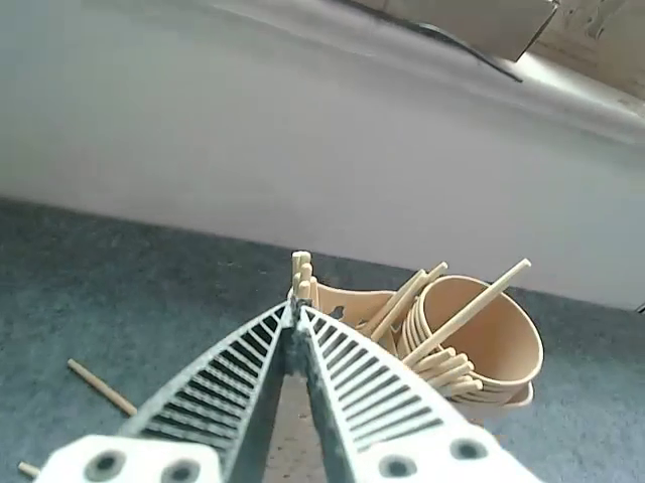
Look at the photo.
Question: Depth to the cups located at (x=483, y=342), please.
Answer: Roughly 0.295 metres.

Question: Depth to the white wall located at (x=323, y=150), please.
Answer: Roughly 0.433 metres.

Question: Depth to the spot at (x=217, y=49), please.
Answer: Roughly 0.361 metres.

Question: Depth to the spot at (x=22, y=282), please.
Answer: Roughly 0.389 metres.

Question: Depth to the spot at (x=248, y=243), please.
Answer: Roughly 0.506 metres.

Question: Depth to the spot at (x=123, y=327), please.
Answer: Roughly 0.385 metres.

